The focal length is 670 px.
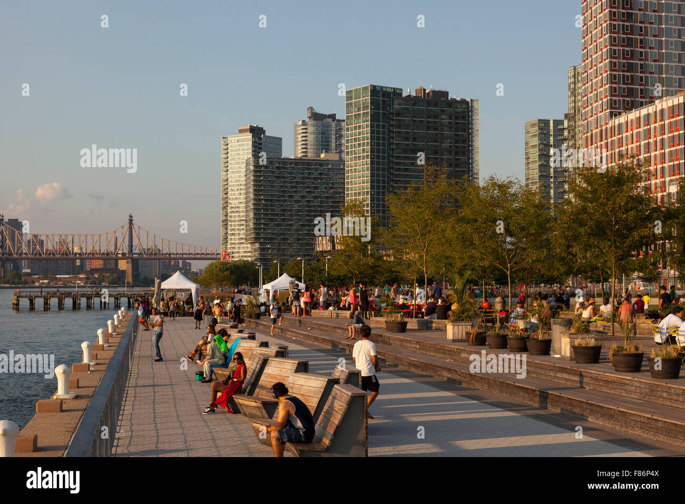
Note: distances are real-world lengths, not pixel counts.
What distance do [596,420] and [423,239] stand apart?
83.1ft

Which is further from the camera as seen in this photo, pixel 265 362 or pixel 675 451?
pixel 265 362

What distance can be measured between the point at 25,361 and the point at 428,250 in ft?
83.1

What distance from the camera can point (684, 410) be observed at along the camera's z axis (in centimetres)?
1000

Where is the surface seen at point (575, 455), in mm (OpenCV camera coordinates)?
(2857, 2496, 8156)

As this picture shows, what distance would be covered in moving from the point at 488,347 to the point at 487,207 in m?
14.2

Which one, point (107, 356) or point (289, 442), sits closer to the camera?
point (289, 442)

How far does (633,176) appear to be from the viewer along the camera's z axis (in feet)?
78.8

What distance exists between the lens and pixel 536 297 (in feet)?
127

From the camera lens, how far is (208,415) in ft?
36.7

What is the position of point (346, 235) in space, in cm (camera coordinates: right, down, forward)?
(27, -110, 4541)

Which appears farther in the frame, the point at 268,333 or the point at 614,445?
the point at 268,333

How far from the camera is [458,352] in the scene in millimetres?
17422

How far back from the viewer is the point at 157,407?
11875 mm

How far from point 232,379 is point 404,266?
92.7ft

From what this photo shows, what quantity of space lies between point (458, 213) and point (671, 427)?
3112cm

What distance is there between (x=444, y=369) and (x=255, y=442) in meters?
7.40

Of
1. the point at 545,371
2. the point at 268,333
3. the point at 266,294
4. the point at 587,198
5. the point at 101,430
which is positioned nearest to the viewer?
the point at 101,430

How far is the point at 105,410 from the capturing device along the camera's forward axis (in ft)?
20.8

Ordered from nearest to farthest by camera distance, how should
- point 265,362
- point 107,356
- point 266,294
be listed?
point 265,362, point 107,356, point 266,294

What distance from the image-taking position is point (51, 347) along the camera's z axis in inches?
2176

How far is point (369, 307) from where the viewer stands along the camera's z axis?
111ft

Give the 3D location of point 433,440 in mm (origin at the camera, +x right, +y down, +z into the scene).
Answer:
(1255, 2600, 9188)
